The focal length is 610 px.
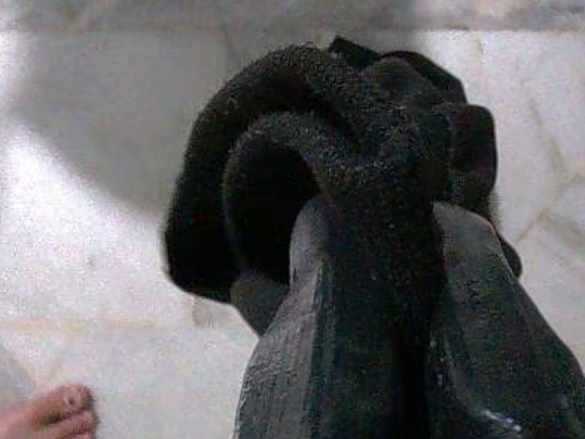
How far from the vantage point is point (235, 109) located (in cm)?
10.8

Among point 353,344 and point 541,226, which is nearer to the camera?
point 353,344

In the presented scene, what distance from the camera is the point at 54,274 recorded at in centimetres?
66.0

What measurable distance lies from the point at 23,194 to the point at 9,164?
1.33 inches

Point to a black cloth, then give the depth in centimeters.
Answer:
(319,137), 8.0 centimeters

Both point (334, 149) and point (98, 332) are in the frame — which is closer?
point (334, 149)

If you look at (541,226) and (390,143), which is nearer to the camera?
(390,143)

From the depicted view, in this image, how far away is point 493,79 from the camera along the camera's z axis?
1.982 ft

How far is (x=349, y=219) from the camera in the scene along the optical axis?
70 millimetres

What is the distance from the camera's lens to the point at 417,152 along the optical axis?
67mm

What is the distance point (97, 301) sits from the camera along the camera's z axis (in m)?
0.66

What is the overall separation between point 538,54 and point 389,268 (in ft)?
2.00

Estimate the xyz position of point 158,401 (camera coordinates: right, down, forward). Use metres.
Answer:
(-0.140, 0.191, 0.658)

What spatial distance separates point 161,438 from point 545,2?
60.8cm

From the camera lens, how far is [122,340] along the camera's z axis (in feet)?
2.16

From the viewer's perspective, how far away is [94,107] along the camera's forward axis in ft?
2.11

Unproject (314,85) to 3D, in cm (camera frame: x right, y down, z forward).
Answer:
(0.3, -1.9, 8.5)
